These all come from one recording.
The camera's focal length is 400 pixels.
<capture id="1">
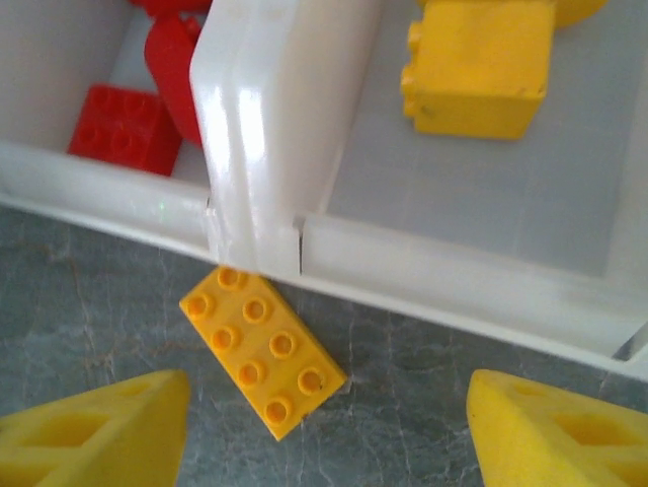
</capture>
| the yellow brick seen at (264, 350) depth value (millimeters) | 144 |
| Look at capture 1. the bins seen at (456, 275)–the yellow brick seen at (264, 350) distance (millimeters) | 76 |
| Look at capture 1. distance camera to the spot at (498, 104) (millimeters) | 123 |
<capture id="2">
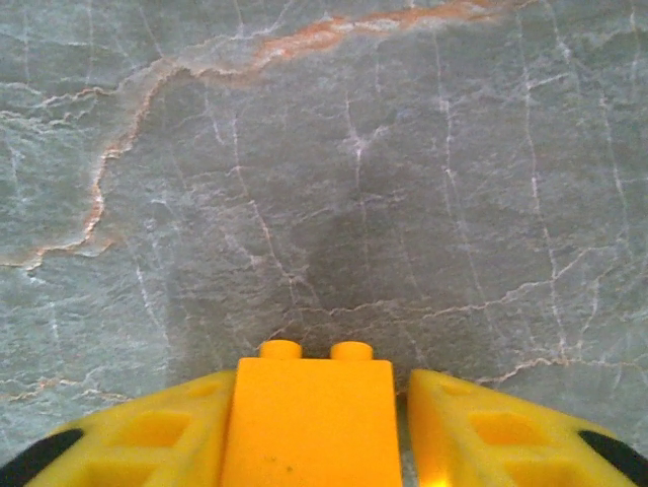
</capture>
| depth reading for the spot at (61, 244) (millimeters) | 92 |
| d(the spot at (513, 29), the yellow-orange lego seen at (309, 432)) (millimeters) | 95 |
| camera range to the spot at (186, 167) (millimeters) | 90 |
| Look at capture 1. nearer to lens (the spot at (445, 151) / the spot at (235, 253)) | spot at (235, 253) |
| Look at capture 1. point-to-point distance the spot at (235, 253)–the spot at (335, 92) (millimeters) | 62 |
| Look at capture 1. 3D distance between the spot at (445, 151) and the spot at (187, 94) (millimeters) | 97 |
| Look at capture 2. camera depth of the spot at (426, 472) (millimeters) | 76 |
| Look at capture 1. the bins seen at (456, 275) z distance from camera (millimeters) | 104 |
